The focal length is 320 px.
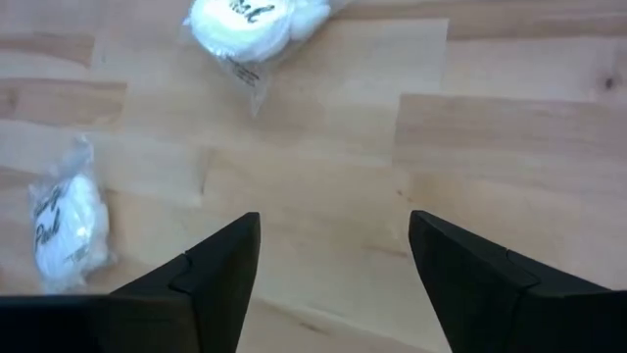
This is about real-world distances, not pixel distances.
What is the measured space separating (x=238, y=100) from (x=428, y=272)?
0.17 m

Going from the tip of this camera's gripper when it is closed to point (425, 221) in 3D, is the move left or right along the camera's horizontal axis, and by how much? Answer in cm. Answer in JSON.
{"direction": "right", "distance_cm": 2.7}

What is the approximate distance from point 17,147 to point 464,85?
379 mm

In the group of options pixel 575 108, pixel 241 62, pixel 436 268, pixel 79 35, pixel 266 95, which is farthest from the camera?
pixel 79 35

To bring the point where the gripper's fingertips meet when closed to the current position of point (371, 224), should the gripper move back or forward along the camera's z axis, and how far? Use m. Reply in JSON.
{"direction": "forward", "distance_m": 0.071}

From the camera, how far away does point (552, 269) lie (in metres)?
0.07

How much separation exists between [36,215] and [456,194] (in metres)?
0.30

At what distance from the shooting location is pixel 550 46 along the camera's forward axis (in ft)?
0.52

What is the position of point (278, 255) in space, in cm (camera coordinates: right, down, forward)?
(-2.0, 4.9, 19.7)

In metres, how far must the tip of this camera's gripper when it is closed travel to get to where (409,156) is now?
0.09

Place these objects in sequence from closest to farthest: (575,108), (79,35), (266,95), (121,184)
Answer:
(575,108), (266,95), (121,184), (79,35)

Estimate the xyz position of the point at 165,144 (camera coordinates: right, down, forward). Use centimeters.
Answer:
(-10.8, -2.3, 23.5)

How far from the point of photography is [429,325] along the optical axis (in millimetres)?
165

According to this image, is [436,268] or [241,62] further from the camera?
[241,62]

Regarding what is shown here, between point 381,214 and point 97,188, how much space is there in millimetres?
213

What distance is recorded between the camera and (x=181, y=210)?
8.84 inches

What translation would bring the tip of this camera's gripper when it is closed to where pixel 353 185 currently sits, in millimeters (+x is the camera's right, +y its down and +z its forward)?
(13, -13, 76)

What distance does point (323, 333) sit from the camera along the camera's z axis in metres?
0.18

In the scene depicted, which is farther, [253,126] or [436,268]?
[253,126]

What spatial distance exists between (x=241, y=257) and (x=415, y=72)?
0.478 feet

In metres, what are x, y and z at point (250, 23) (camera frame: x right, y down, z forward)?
(-0.035, -0.087, 0.183)

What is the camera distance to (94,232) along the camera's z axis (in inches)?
8.76

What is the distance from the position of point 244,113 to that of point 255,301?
0.400 ft

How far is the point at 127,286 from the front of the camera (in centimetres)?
6.0

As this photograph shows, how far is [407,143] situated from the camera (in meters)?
0.18

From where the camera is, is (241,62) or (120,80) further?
(120,80)

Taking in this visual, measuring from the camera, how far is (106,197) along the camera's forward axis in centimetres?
25.1
